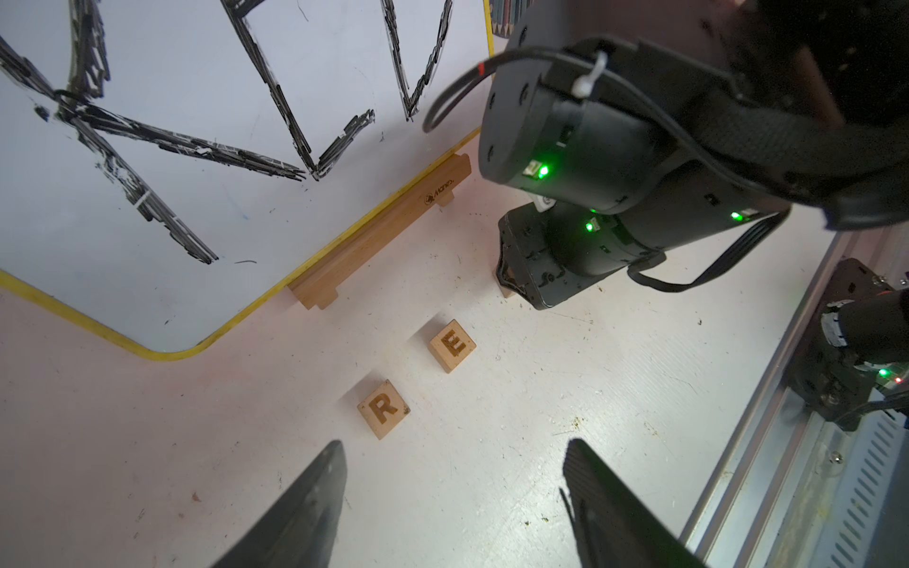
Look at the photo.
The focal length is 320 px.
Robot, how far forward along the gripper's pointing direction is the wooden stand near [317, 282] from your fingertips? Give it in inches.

6.3 in from the fingertips.

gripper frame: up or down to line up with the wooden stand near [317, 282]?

It's down in the gripper's frame.

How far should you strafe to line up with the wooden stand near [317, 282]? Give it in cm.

Close to 10.8 cm to the left.

